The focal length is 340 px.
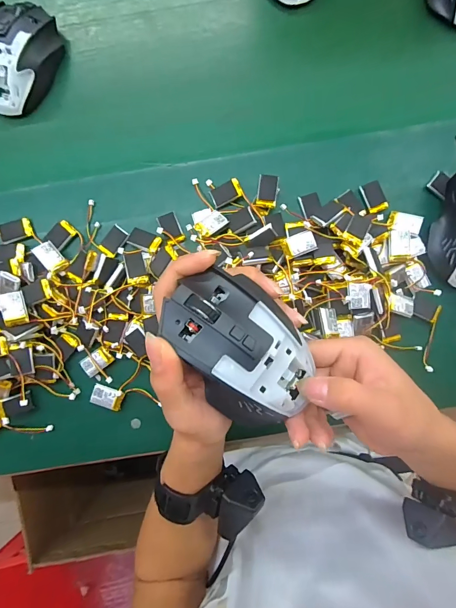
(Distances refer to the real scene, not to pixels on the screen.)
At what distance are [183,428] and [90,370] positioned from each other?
19.0 centimetres

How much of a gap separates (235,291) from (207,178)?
198 millimetres

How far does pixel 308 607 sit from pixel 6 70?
0.571m

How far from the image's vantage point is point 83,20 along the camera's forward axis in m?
0.393

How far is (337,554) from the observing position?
313 mm

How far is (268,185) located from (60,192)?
230 mm

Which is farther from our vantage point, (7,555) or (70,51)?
(7,555)

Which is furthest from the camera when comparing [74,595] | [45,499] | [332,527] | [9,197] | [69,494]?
[74,595]

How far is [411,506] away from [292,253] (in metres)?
0.243

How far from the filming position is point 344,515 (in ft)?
1.147

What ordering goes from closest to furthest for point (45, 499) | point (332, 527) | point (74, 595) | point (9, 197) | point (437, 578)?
1. point (437, 578)
2. point (332, 527)
3. point (9, 197)
4. point (45, 499)
5. point (74, 595)

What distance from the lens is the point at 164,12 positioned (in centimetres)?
38.2

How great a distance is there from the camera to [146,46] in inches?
15.10

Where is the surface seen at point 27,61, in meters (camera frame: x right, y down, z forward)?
(-0.207, -0.251, 0.362)

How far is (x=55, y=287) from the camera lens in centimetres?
34.7

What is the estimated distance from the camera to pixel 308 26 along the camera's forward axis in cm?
39.6

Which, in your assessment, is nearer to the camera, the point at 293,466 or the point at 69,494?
the point at 293,466

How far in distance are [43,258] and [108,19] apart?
280 millimetres

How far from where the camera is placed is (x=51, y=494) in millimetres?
725

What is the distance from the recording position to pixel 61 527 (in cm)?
75.3

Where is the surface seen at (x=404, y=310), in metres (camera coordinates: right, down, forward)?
(0.177, 0.007, 0.339)

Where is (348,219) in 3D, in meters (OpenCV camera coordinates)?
(0.120, -0.083, 0.337)

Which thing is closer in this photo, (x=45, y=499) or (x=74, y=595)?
(x=45, y=499)
